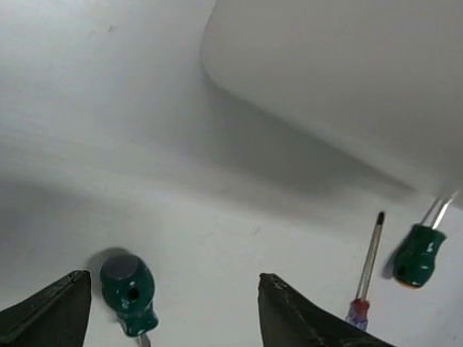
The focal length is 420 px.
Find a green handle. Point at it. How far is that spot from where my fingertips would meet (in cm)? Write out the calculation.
Where the fingertips would meet: pixel (172, 281), depth ~ 14.9 cm
Green handle: pixel (414, 259), depth ~ 39.4 cm
Forward = object depth - fingertip depth = 39.4 - 14.9 = 24.5 cm
Right of the fingertips ~ 21.9 cm
Down from the fingertips ~ 0.7 cm
Straight-line distance = sqrt(forward**2 + right**2 + down**2) = sqrt(24.5**2 + 21.9**2 + 0.7**2) = 32.9 cm
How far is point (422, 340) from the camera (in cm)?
53.2
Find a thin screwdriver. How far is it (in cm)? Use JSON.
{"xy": [359, 310], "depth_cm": 41.8}
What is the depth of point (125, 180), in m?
0.252
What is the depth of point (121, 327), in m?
0.306
